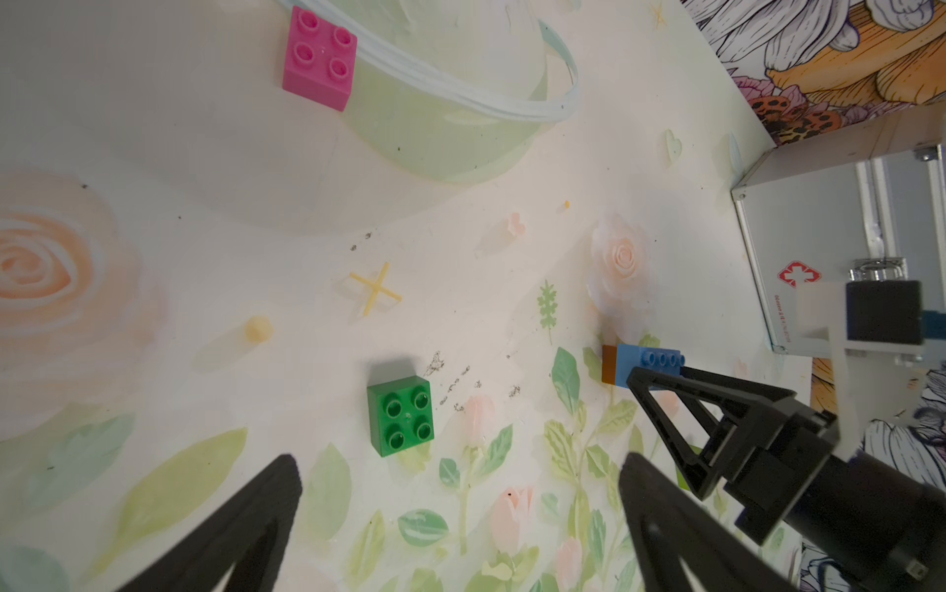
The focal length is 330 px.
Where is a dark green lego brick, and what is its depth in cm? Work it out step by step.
Position in the image: (399, 399)
Endpoints: (370, 420), (431, 411)
Size in pixels = sqrt((431 - 370)^2 + (420 - 411)^2) = 62 px
True size: about 3.4 cm
Depth = focal length * true size / size in pixels = 330 * 3.4 / 62 = 18.1 cm
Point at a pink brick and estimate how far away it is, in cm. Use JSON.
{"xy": [323, 46], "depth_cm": 16.9}
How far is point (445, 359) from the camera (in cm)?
21.9
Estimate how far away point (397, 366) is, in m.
0.202
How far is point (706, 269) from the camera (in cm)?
40.8
